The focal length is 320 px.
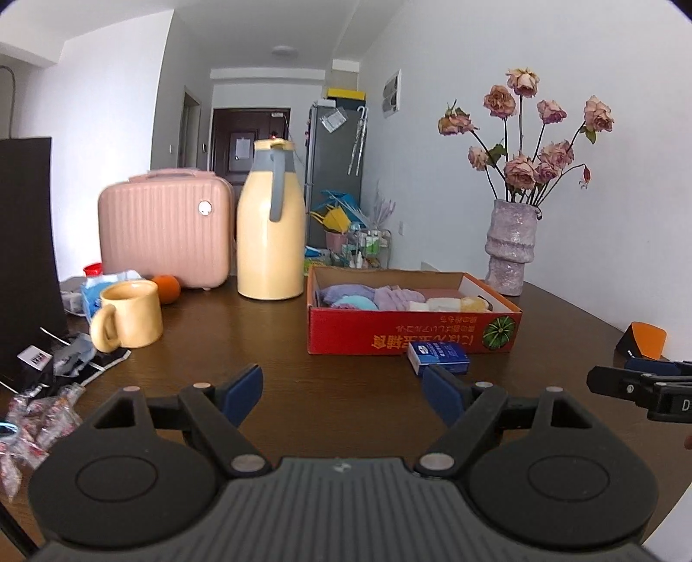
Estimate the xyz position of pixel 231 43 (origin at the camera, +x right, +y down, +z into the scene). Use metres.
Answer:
(-1.322, -2.876, 2.805)

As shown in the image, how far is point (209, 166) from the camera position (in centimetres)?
431.3

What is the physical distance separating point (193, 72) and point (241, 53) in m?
0.68

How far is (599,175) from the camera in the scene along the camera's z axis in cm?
62.0

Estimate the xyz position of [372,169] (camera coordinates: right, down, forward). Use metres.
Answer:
(0.258, -1.094, 2.827)

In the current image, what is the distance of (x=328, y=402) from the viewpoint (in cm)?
34.3

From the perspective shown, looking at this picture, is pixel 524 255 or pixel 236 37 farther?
pixel 236 37

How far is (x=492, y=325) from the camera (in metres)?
0.45

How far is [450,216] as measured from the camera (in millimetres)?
1508

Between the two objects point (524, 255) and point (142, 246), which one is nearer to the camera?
point (142, 246)

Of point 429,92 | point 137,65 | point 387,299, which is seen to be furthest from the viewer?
point 137,65

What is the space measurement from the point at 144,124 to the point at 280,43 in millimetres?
1900

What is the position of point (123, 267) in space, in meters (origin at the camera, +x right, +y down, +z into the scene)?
(-0.468, -0.045, 0.569)

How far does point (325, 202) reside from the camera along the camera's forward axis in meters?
3.07

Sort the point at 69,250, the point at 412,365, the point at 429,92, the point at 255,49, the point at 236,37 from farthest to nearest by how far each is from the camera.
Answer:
the point at 255,49 → the point at 236,37 → the point at 69,250 → the point at 429,92 → the point at 412,365

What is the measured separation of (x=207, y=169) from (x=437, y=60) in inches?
151.09

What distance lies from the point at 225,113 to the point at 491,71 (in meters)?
4.32

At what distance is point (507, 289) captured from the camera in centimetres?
76.4

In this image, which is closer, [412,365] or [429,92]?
[412,365]

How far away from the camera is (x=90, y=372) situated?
314 millimetres

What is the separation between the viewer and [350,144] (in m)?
3.04

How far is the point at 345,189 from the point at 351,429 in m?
3.11

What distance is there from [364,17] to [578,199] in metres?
2.67
